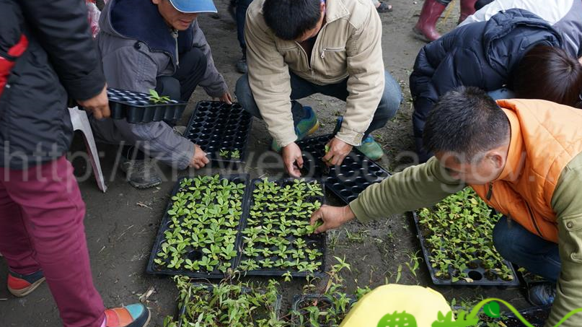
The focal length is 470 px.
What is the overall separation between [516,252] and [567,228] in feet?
1.98

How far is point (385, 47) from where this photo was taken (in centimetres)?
465

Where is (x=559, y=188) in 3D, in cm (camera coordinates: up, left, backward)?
(-8, -86, -148)

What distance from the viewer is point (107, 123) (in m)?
2.55

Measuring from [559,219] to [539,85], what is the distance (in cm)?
95

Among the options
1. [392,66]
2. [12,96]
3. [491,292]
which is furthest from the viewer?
[392,66]

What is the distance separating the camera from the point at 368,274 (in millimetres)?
2315

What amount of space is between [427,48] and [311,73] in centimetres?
84

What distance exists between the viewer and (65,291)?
160 cm

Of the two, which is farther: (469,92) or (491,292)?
(491,292)

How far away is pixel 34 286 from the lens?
6.89 ft

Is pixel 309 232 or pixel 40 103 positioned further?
pixel 309 232

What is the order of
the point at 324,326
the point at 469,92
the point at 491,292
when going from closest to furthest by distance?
the point at 469,92, the point at 324,326, the point at 491,292

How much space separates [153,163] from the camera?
2.84m

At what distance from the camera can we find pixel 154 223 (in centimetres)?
253

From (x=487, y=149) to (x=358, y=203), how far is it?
0.73 metres

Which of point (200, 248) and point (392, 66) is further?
point (392, 66)

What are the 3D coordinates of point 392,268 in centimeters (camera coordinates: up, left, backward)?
(-54, -52, -235)

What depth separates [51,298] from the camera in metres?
2.09

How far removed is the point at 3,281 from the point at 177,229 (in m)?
0.80

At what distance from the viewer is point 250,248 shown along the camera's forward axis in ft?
7.40

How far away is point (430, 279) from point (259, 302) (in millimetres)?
876

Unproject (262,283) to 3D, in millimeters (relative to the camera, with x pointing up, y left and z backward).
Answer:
(-566, 133, -2202)
